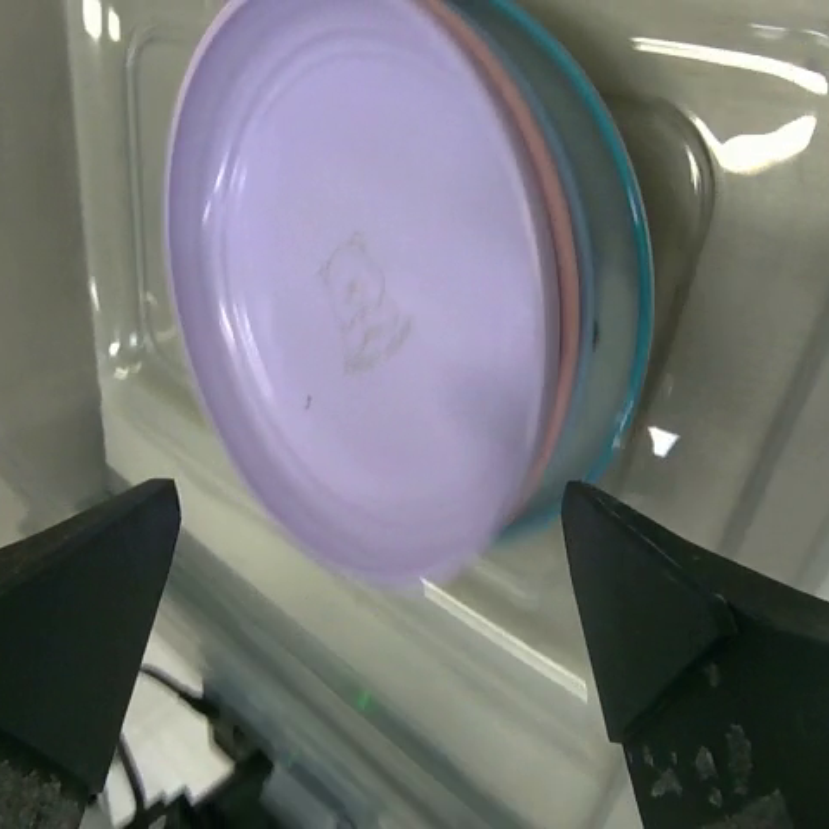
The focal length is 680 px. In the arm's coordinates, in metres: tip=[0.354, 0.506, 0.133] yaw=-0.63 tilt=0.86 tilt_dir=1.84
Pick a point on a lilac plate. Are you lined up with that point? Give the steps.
Lilac plate: at (365, 284)
Spot straight below the gripper: (516, 420)
Error right in the picture ~ -0.069 m
Error up in the picture ~ 0.027 m
Picture right, in the arm's axes = (cos(yaw), sin(yaw)) = (cos(-0.63), sin(-0.63)) = (0.808, -0.589)
Picture up, in the arm's axes = (-sin(yaw), cos(yaw)) = (0.589, 0.808)
Move = error right * picture right + error up * picture up = -0.069 * (0.808, -0.589) + 0.027 * (0.589, 0.808) = (-0.040, 0.062) m
Target = tip + move = (0.354, 0.506) + (-0.040, 0.062) = (0.314, 0.568) m
Length of the move = sqrt((-0.040)**2 + 0.062**2) = 0.074 m
Lined up (within 0.02 m)? 0.074 >= 0.02, so no
